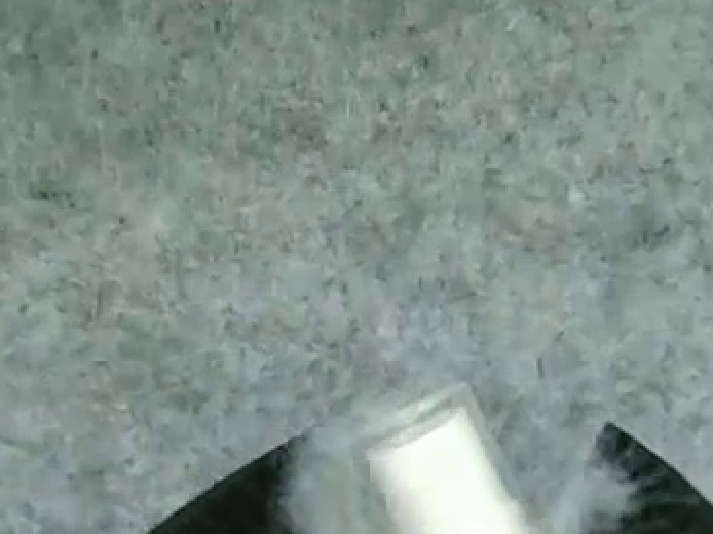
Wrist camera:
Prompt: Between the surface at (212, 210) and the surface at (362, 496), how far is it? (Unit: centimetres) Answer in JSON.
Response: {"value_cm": 4.5}

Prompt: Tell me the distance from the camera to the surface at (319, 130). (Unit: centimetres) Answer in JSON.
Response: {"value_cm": 13.1}

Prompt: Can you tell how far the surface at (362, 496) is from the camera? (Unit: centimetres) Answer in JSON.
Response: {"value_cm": 11.5}

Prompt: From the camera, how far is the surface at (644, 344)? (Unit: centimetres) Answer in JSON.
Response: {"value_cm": 12.6}

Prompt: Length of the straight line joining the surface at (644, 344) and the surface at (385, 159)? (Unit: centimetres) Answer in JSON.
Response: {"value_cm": 4.4}

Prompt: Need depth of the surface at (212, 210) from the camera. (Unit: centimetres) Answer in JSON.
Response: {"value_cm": 13.0}

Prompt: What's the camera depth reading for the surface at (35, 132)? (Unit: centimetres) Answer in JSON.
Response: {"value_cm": 13.3}

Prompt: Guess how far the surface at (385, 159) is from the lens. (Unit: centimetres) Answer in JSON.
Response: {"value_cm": 13.0}

